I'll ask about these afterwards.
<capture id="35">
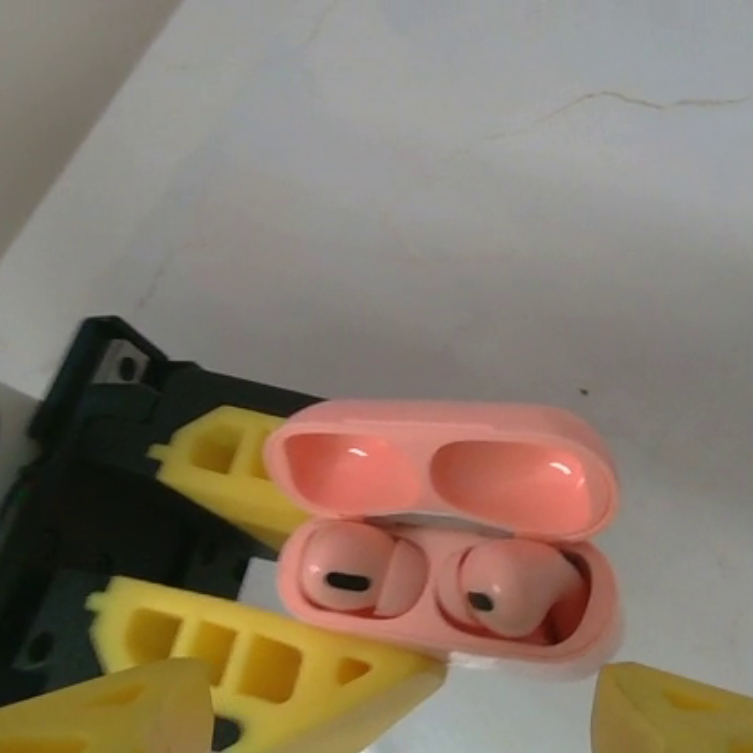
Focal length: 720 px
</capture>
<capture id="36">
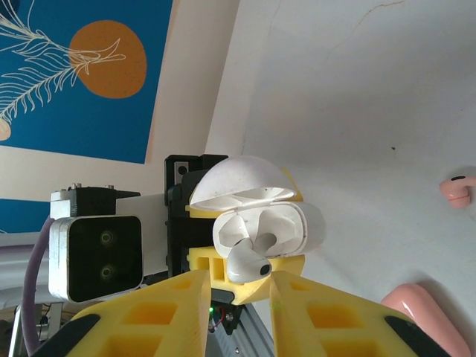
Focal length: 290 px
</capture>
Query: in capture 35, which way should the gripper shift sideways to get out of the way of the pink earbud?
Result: left
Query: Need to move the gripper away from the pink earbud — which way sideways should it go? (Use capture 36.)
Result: left
